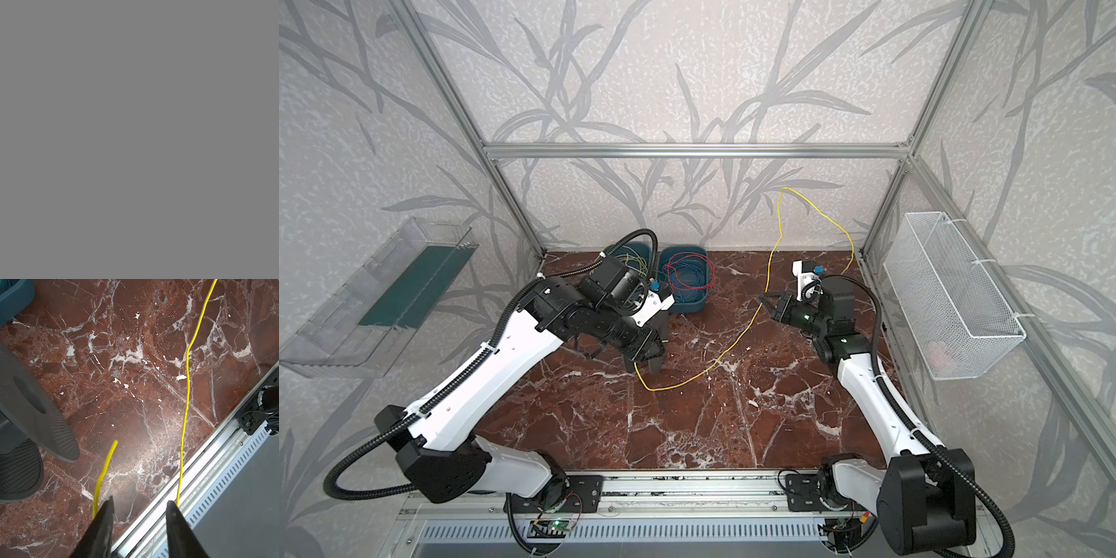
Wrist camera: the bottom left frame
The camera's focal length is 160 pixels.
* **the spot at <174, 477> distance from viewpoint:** 38.9 cm.
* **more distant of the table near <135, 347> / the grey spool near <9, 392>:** The table.
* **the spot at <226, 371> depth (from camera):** 41.5 cm.
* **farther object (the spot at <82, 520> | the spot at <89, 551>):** The spot at <82, 520>.
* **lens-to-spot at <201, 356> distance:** 39.4 cm.
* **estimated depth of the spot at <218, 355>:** 40.7 cm.
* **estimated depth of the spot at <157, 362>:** 36.5 cm.
